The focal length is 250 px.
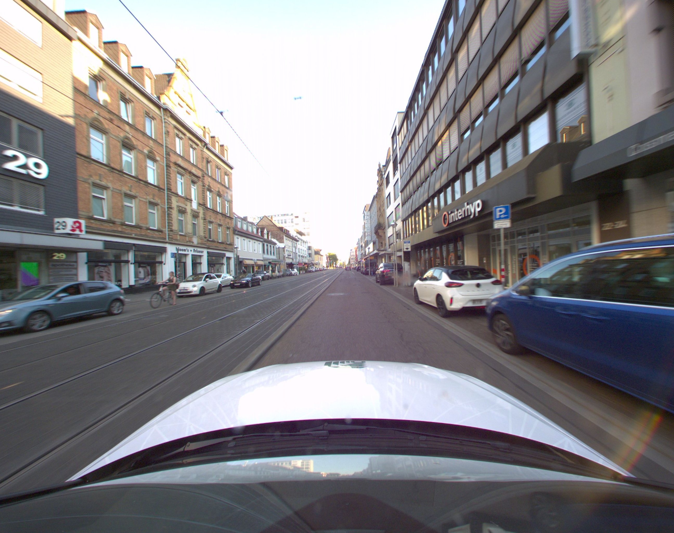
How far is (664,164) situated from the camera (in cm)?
503

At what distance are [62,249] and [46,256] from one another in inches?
70.4

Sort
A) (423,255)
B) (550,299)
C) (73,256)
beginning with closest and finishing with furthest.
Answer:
(550,299) < (73,256) < (423,255)

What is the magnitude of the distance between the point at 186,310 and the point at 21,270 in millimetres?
10562

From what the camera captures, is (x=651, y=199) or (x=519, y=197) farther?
(x=519, y=197)

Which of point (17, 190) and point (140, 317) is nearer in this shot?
point (140, 317)

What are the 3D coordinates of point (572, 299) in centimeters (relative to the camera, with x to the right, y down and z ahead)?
(266, 40, 291)

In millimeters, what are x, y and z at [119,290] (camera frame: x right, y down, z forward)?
(-9013, 1018, 10236)

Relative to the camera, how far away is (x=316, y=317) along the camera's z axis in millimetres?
7700

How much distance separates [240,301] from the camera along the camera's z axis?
1164 cm

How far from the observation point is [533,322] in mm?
3509

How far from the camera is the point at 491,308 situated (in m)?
4.51

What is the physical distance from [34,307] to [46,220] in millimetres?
10287

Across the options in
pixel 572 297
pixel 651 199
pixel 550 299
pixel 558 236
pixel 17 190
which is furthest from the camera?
pixel 17 190

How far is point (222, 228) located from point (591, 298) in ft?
119

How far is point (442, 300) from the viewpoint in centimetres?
719

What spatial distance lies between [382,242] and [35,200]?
42.6 m

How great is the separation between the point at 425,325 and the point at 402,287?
34.3ft

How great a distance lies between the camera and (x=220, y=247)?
32.6 metres

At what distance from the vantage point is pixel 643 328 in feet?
7.13

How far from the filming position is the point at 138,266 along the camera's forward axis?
2141cm

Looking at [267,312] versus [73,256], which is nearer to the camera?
[267,312]

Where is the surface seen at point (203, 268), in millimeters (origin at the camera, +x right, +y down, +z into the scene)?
(-15633, 399, 28437)
